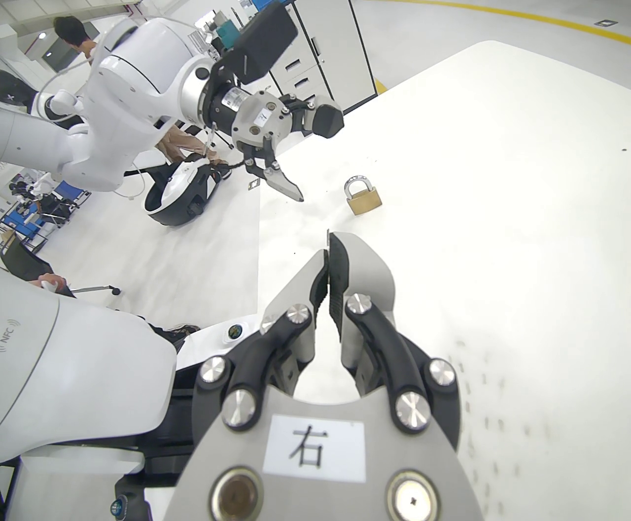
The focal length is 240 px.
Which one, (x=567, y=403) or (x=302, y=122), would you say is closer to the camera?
(x=567, y=403)

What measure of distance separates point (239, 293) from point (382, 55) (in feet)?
9.299

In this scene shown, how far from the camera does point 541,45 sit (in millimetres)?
1569

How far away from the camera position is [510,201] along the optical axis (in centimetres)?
26.1

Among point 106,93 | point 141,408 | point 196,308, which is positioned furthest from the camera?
point 196,308

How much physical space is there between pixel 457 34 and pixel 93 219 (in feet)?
17.191

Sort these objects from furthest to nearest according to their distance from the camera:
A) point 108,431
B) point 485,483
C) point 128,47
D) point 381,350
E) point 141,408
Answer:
point 141,408, point 108,431, point 128,47, point 485,483, point 381,350

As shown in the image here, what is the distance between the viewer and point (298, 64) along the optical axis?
1.458m

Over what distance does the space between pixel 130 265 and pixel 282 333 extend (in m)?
2.636

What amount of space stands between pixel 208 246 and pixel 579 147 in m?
1.776

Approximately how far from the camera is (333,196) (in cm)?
41.0

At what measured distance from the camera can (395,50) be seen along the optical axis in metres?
2.415

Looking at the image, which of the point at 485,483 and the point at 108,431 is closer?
the point at 485,483

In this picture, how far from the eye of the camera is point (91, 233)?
3.065 metres

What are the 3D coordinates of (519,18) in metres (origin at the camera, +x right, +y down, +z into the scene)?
(1.697, -2.034, 1.898)

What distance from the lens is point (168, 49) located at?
9.56 inches

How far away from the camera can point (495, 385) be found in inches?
7.12

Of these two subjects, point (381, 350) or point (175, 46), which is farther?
point (175, 46)

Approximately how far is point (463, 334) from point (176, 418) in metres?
0.708

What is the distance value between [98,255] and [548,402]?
11.978ft

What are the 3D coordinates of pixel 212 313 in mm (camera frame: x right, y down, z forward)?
(-626, 360, 1278)

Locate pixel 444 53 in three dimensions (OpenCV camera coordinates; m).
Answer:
(1.030, -1.704, 1.996)

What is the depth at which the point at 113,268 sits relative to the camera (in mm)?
2144
